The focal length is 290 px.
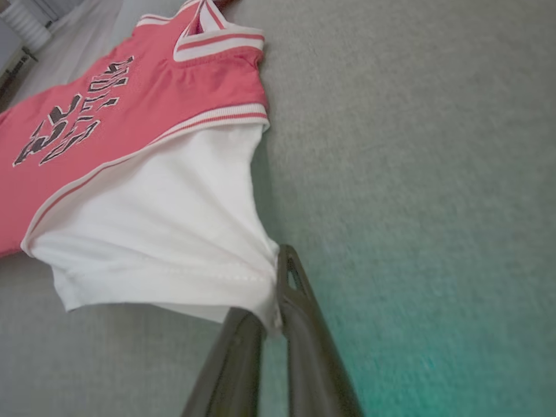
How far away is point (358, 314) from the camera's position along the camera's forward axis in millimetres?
109

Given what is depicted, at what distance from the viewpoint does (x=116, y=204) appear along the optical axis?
16.1 centimetres

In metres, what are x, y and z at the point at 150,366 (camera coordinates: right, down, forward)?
(-0.063, 0.078, 0.132)

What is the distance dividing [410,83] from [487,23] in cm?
5.1

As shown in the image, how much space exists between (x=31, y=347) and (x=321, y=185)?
204 mm

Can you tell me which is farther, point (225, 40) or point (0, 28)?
point (0, 28)

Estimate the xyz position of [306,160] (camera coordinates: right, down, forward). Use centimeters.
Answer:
(1.5, -2.5, 14.9)

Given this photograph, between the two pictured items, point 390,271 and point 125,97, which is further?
point 125,97

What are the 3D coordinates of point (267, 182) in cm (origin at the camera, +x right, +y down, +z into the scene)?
(-0.6, -1.3, 15.2)

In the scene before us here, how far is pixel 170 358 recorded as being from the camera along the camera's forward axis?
0.428 ft

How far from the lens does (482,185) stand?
4.49 inches

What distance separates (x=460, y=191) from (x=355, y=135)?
5.5 cm

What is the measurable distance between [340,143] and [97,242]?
0.139 m

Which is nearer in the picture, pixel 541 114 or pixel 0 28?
pixel 541 114

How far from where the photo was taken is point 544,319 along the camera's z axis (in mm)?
87

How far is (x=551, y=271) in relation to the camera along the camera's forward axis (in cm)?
9.3

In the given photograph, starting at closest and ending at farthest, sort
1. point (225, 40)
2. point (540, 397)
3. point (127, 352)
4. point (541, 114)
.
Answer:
point (540, 397), point (541, 114), point (127, 352), point (225, 40)

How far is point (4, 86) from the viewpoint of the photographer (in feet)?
7.904

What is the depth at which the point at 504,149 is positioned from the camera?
0.384 ft

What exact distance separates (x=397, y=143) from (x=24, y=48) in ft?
11.398

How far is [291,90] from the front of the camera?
0.584 feet

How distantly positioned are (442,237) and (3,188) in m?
0.320

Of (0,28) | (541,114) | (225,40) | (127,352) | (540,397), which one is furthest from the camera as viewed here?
(0,28)
